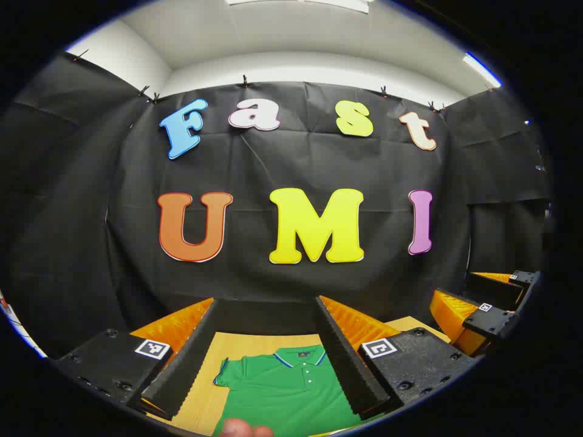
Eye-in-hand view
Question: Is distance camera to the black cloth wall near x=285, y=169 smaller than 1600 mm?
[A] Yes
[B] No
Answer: A

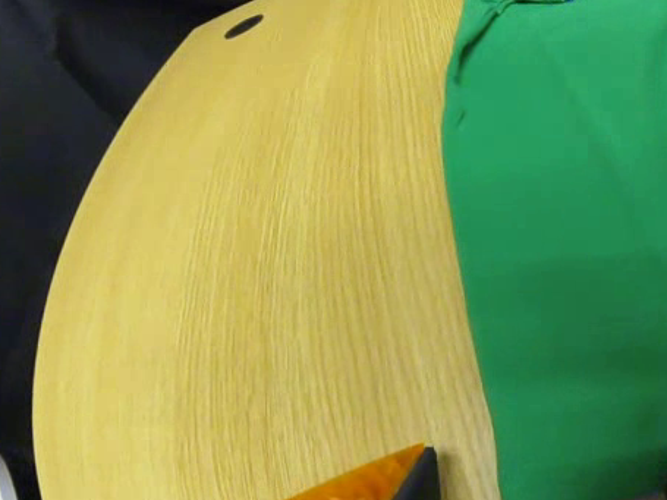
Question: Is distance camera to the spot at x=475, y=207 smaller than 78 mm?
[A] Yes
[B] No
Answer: B

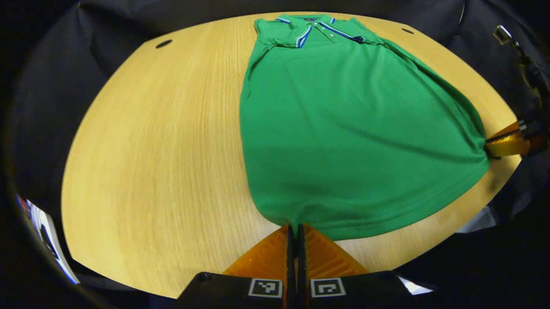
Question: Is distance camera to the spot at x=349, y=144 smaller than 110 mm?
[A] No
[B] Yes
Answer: A

